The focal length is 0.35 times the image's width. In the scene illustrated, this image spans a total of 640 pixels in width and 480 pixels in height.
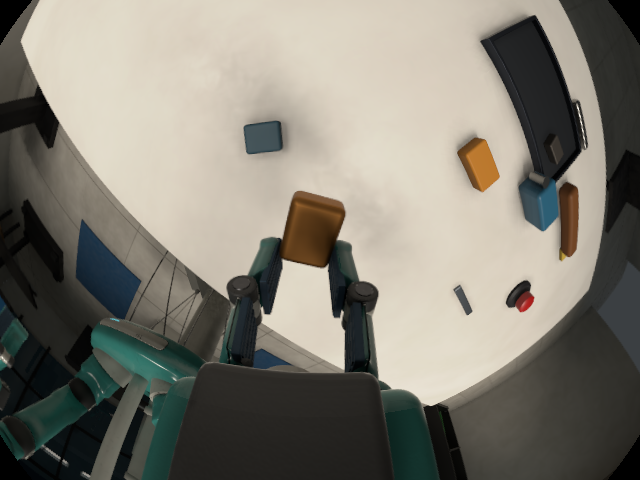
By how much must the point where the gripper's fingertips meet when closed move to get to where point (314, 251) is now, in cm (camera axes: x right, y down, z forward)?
(0.6, -1.0, -0.9)

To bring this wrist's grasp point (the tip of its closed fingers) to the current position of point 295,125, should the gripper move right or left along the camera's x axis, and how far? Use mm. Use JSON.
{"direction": "left", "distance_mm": 21}

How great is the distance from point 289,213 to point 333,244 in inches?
1.17

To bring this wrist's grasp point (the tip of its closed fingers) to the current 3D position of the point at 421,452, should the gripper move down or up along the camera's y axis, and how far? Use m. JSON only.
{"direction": "down", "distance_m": 0.031}

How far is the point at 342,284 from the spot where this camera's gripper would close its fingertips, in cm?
3.6

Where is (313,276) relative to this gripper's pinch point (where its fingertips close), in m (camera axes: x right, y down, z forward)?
(-0.001, 0.043, 0.234)

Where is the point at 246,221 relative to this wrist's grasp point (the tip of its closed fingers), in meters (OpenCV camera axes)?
(-0.098, -0.044, 0.182)

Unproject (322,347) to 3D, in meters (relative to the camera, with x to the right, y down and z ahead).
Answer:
(0.006, 0.243, 0.472)

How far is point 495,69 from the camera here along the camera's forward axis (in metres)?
0.196

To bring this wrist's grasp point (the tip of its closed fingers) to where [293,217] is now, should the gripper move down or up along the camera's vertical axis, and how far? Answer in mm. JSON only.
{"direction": "up", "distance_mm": 29}

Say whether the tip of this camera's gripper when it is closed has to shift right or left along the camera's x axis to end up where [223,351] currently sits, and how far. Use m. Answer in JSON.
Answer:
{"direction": "left", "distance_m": 0.028}

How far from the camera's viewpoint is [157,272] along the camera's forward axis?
1.311 m

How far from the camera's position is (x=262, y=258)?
11.9 centimetres

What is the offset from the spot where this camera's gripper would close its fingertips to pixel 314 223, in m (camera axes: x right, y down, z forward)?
(0.006, -0.025, -0.018)

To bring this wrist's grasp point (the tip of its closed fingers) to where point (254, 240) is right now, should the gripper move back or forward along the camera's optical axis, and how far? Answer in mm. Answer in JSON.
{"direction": "forward", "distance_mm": 198}

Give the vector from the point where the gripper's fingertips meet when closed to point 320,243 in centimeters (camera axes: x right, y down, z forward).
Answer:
(0.9, -1.5, -1.2)

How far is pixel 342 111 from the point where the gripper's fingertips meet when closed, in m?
0.211

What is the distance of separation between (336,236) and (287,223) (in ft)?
0.090

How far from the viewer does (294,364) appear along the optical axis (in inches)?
72.43

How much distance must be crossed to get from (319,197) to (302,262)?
0.126 ft
